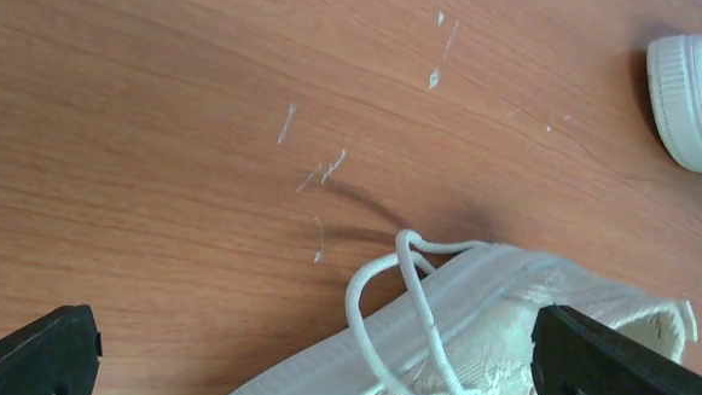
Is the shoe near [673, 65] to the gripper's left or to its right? right
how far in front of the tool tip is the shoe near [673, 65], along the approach 269 mm
